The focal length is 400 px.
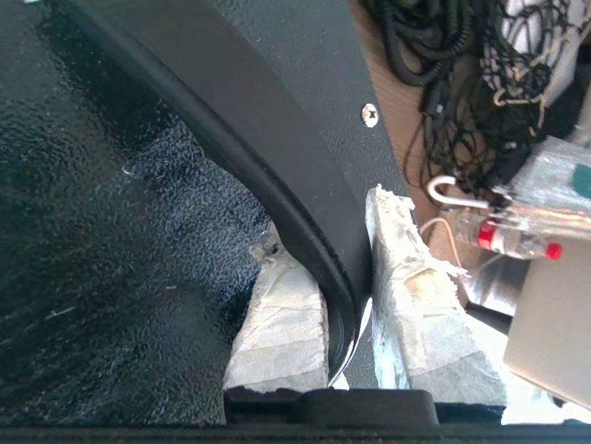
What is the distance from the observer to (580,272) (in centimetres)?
73.6

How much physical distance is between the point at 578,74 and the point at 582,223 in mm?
453

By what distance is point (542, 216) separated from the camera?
26.47 inches

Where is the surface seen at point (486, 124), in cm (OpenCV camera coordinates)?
(39.6, -20.2, 80.5)

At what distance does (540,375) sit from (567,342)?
3.30 inches

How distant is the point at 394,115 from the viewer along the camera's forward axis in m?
0.67

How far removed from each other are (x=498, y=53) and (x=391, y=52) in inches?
10.31

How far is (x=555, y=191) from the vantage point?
65.2 centimetres

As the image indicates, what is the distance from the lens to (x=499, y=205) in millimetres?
708

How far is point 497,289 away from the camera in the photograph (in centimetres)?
100.9

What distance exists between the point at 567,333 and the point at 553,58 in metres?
0.55

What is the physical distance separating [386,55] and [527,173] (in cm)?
32.7

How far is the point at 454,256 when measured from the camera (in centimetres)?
86.6

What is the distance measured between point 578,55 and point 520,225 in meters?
0.47

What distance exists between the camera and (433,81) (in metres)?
0.67

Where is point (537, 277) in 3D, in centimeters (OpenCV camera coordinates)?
(49.6, 11.4, 79.2)

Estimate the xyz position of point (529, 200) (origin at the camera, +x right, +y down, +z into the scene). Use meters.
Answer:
(0.408, -0.038, 0.675)

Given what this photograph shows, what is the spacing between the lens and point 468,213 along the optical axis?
0.80 meters
